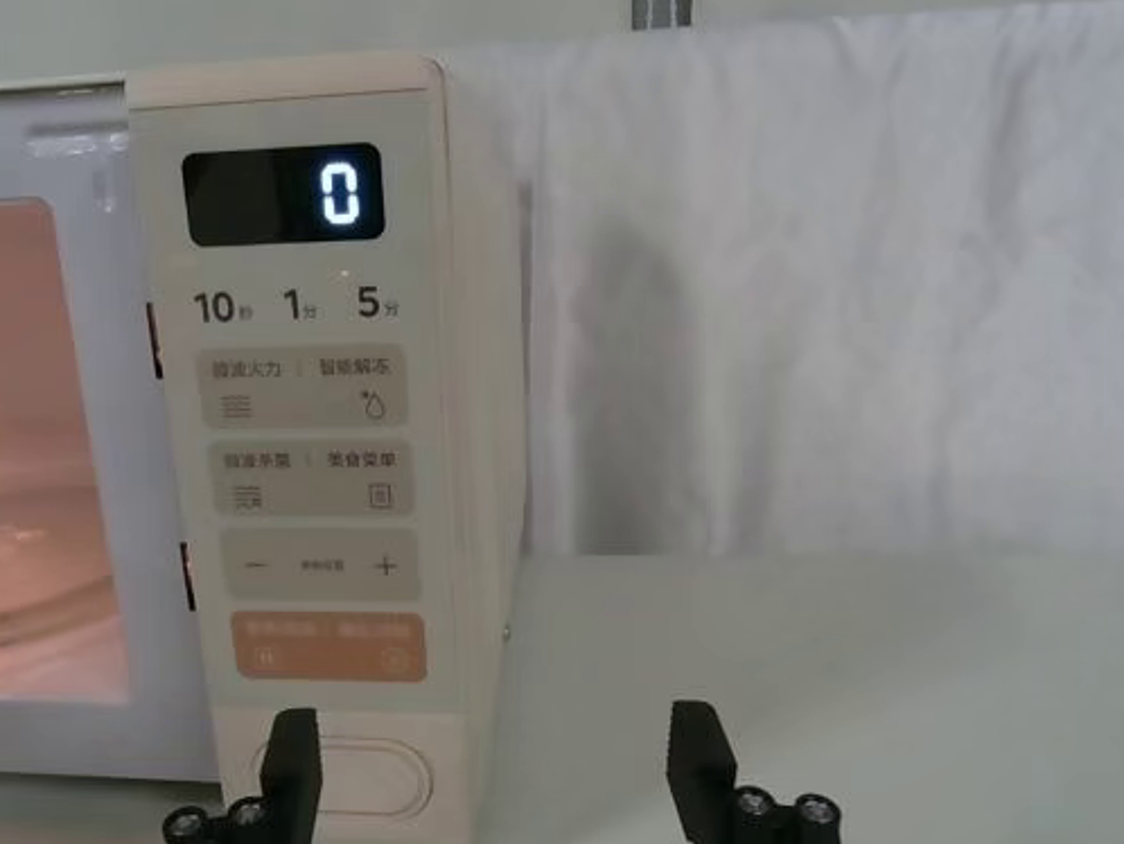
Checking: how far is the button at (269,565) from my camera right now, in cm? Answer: Around 25.6 centimetres
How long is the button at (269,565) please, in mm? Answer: Around 56 millimetres
